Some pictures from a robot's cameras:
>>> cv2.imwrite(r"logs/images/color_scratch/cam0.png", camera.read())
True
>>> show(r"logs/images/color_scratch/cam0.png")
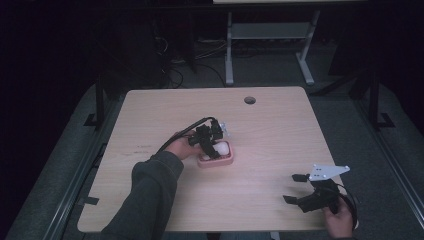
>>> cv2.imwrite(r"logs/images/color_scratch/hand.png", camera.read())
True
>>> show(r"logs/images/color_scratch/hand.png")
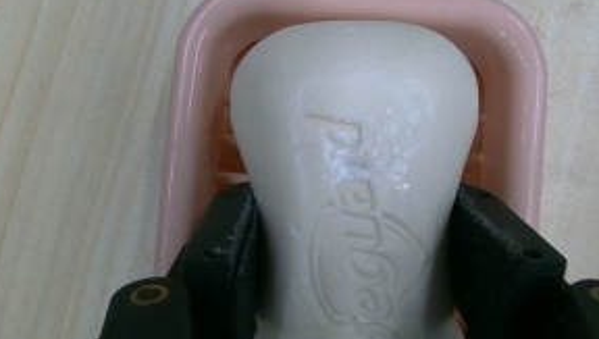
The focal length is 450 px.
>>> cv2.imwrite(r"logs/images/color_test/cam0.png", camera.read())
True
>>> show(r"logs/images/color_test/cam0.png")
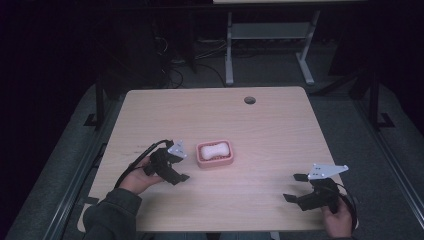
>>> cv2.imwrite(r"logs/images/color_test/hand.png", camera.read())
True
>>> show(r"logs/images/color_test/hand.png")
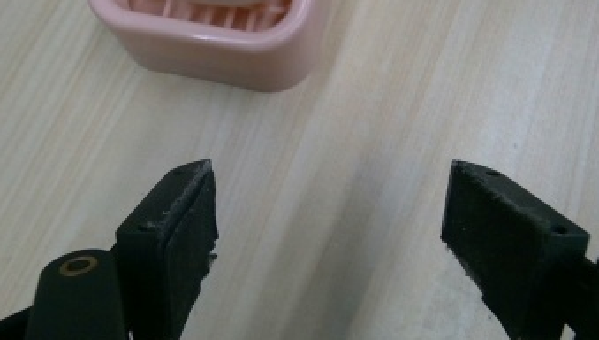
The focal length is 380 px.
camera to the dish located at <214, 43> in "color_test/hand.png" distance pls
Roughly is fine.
Around 5 in.
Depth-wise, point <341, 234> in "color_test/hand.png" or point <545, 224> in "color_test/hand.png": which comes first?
It's point <545, 224> in "color_test/hand.png".
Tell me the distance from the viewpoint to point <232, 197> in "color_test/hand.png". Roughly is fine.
6 in.
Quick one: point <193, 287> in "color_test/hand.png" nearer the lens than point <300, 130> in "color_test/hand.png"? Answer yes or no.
yes
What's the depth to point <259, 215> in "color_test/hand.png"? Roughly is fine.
Point <259, 215> in "color_test/hand.png" sits about 6 in away.
